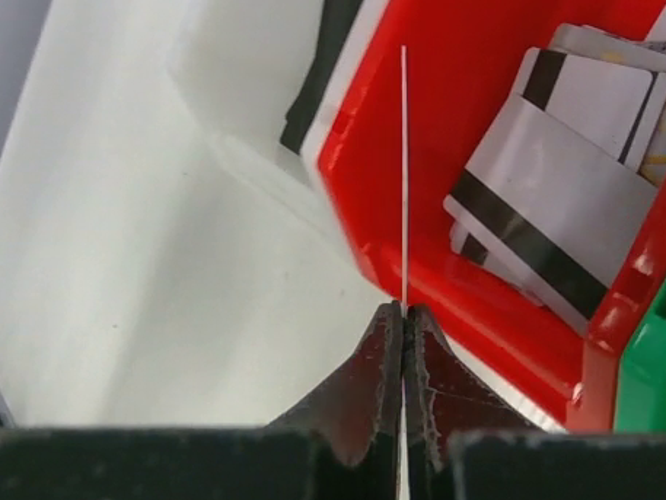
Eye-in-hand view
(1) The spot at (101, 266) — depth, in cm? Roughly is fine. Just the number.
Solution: 49
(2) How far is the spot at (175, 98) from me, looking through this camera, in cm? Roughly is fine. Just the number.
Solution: 45
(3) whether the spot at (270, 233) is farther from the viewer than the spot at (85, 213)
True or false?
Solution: false
